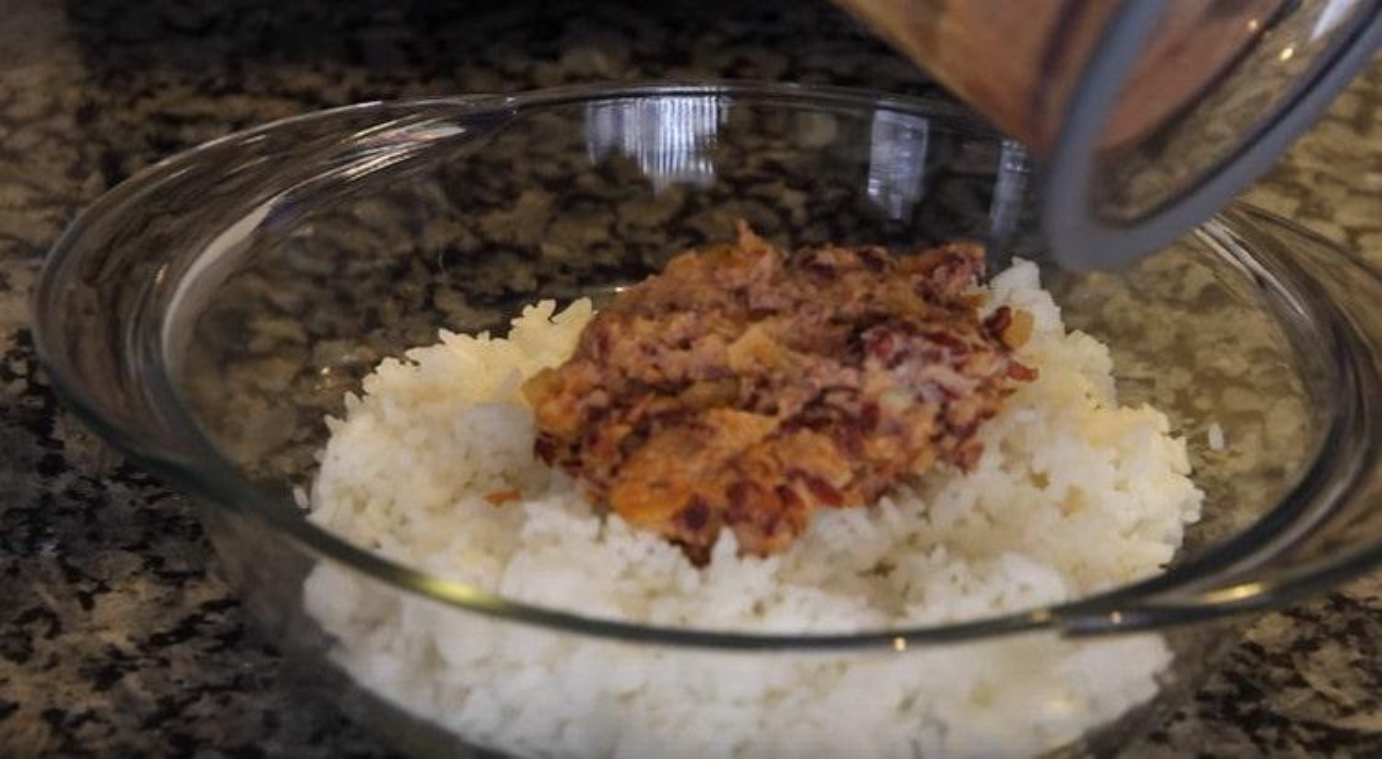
[INFO] the food in bowl at (774, 387) z-depth: 49.8 cm
[INFO] the spot at (196, 113) depth: 73.6 cm
[INFO] the spot at (1344, 334) camera distance: 53.1 cm
[INFO] the spot at (577, 102) distance to camera: 60.6 cm
[INFO] the spot at (380, 336) z-depth: 59.5 cm
